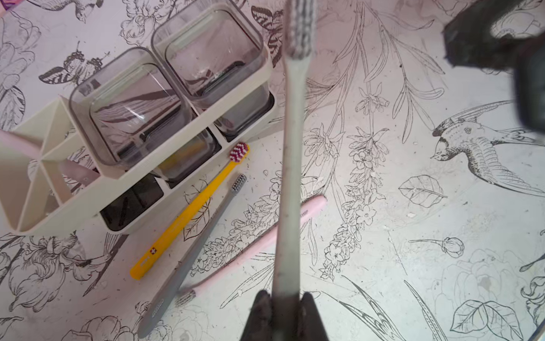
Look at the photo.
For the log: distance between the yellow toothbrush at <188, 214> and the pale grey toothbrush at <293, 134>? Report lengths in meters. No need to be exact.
0.23 m
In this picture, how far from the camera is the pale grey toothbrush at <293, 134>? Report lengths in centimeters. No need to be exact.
9 cm
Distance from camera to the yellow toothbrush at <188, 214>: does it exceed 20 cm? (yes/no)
Yes
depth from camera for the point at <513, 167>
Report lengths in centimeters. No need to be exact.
27 cm
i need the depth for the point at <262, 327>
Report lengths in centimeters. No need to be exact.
8 cm
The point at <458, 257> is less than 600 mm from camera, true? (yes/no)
Yes
